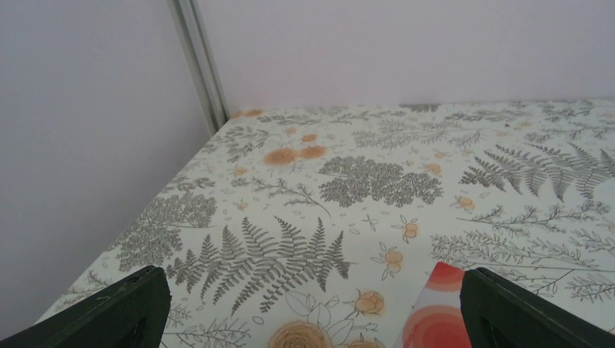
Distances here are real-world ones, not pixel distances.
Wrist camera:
Between pixel <46, 72> and pixel <407, 69>, the distance is 40.8 centimeters.
In this photo, of pixel <46, 72> and pixel <391, 112>, the one closer to the camera is pixel <46, 72>.
Measured from the camera, pixel <407, 69> is 44.1 centimeters away.
